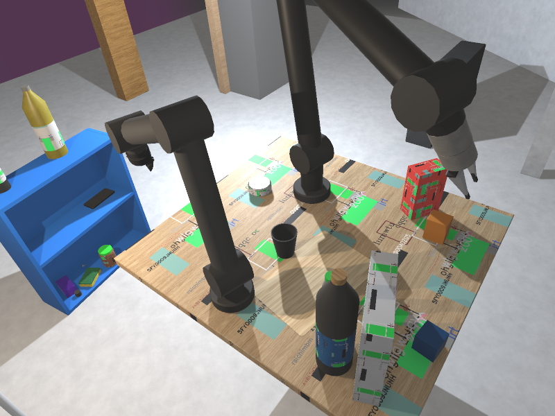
- does the cup @ (284,234) sit closer to the lens than the box @ (377,328) does
Write 1 for yes and 0 for no.
- 0
- What's the straight distance from the cup @ (284,234) over to the can @ (259,186)? Tell me briefly.
- Estimated: 0.28 metres.
- Could you estimate how far the spot at pixel (409,202) is from the camera? Tell me briefly.
- About 1.29 metres from the camera.
- Depth estimate for the spot at pixel (282,164), please. Answer in a sentence.
- The depth is 1.60 metres.
- what depth is the spot at pixel (301,160) at
Tell me briefly.
- About 1.31 metres from the camera.
- From this vantage point, how far off is the can @ (259,186)? Answer in a sentence.
- It's 1.45 metres away.
